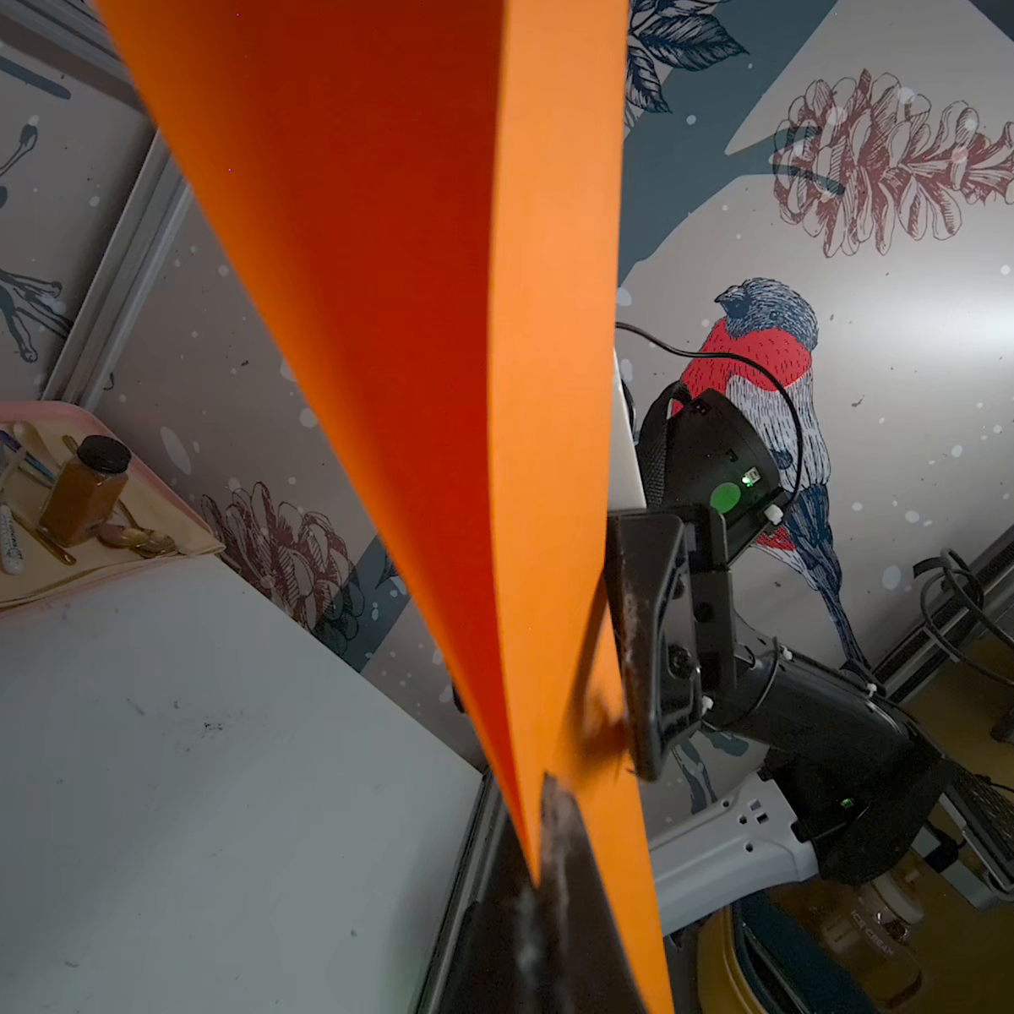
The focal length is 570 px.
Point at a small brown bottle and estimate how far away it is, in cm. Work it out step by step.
Location: (92, 480)
Edge pixels: (60, 544), (112, 439)
Size in the image = sqrt((112 - 60)**2 + (544 - 439)**2) = 117 px
True size ~ 11.7 cm
Depth = focal length * true size / size in the image = 570 * 11.7 / 117 = 57.0 cm
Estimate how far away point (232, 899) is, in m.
0.451
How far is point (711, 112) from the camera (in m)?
0.599
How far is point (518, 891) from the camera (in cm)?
7.1
